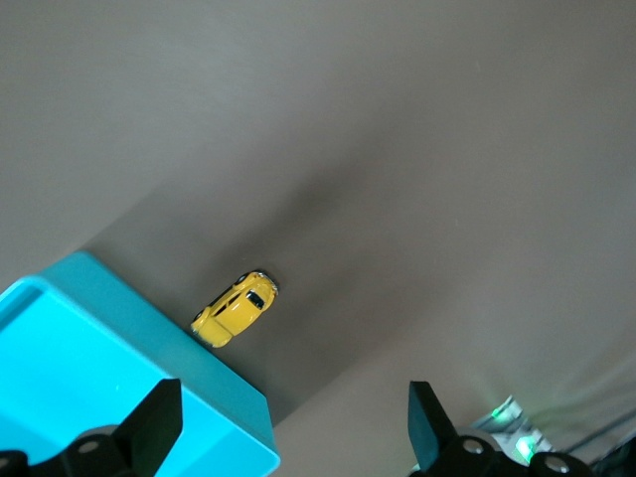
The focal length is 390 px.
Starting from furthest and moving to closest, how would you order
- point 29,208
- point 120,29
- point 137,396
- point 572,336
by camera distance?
1. point 572,336
2. point 137,396
3. point 29,208
4. point 120,29

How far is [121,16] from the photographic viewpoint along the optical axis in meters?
0.353

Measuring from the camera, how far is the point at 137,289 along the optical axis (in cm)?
43.9

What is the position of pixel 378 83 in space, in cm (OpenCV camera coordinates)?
(6.1, -17.1, 41.3)

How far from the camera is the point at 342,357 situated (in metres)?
0.520

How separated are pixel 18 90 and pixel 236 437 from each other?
464mm

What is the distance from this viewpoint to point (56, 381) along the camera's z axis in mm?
456

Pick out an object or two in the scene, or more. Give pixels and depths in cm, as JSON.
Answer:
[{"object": "bin", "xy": [70, 367], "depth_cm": 45.4}, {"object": "car", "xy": [235, 309], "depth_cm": 43.3}]

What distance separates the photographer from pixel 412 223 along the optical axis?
474mm

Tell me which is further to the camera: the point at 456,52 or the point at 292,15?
the point at 456,52

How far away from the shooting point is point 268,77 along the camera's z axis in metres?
0.391

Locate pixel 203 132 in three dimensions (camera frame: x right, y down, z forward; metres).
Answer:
(-0.122, -0.114, 0.398)

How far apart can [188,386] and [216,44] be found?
1.118 feet

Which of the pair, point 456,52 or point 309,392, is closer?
point 456,52

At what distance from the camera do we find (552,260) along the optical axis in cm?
53.1

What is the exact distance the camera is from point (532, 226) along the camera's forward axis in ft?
1.662

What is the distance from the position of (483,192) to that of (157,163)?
381 mm

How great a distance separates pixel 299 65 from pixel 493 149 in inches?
9.81
